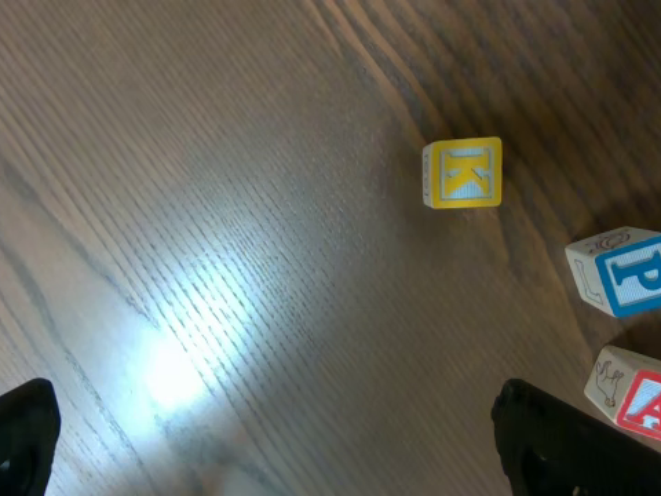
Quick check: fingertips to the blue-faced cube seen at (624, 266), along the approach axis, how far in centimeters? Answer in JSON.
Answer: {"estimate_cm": 9.8}
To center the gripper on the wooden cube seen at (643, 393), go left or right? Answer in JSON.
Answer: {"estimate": "right"}
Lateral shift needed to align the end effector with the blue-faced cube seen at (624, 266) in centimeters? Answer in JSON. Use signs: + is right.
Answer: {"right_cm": 15.3}
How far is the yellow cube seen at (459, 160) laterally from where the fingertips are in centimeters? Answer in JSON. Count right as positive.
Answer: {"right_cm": 8.4}
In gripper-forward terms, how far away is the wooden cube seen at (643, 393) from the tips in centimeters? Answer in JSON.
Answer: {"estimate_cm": 7.9}
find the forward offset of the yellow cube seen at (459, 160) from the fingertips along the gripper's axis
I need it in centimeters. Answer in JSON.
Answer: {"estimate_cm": 12.5}
